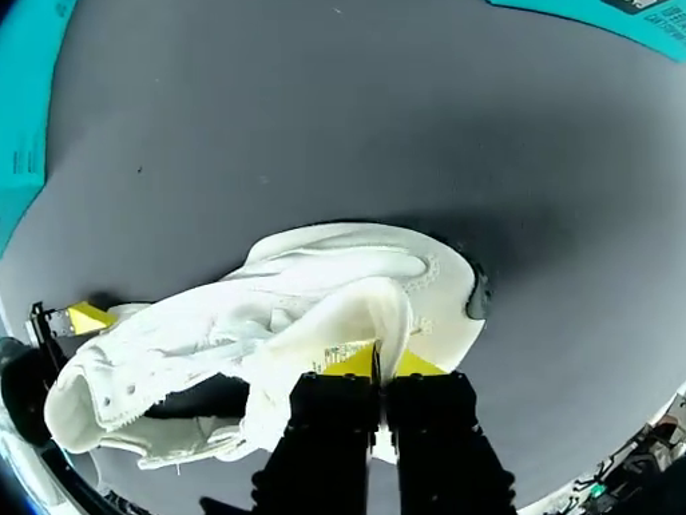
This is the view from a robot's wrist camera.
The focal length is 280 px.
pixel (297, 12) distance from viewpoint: 12.4 centimeters
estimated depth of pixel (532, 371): 17.5 centimeters
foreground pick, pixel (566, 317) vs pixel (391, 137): pixel (391, 137)
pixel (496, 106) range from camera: 13.2 centimeters
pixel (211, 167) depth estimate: 14.9 centimeters
